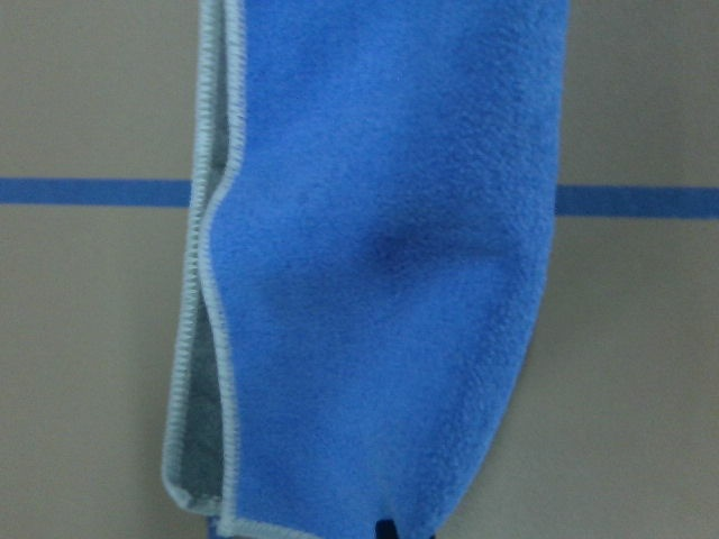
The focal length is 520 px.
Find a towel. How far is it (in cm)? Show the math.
Pixel: (371, 225)
Endpoints: (186, 250), (544, 280)
Apparent size = √((544 - 186)² + (280 - 250)²) = 359 px
Physical size ≈ 12.7 cm
Distance from the camera = focal length × physical size / apparent size = 520 × 12.7 / 359 = 18.4 cm
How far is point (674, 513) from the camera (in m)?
0.18
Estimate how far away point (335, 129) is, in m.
0.18
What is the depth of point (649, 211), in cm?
17.0
